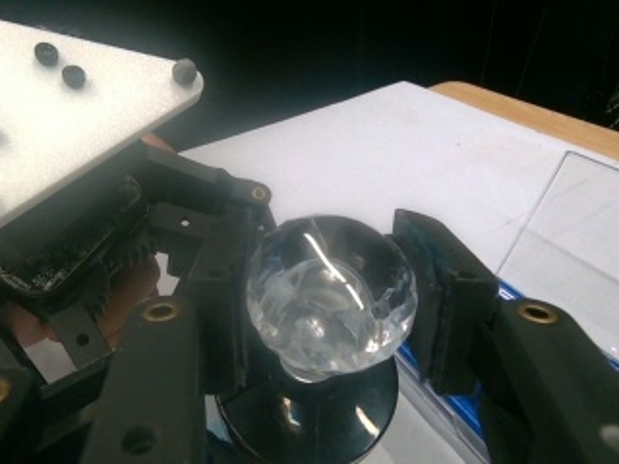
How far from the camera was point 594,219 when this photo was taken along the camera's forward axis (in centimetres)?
22.4

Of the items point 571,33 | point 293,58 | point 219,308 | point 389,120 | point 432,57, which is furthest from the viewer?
point 432,57

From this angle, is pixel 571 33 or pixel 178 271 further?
pixel 571 33

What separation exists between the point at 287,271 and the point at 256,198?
0.228 feet

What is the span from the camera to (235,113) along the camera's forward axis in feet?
3.426

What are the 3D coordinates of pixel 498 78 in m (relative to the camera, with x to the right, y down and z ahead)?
(0.591, -0.483, 1.344)

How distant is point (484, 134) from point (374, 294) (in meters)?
0.409

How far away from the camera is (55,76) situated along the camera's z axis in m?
0.085

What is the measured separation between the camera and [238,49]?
978 millimetres

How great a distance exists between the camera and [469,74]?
1377mm

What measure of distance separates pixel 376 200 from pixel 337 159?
0.078 metres

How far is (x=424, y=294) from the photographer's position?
0.088 meters

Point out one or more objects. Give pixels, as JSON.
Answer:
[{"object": "clear faceted glass knob", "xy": [329, 290]}]

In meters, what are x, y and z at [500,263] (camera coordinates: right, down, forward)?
(0.130, 0.022, 0.293)

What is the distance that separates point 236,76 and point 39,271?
0.982 meters

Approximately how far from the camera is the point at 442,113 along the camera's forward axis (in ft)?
1.588

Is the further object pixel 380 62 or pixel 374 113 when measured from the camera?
pixel 380 62

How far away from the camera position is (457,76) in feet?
4.577
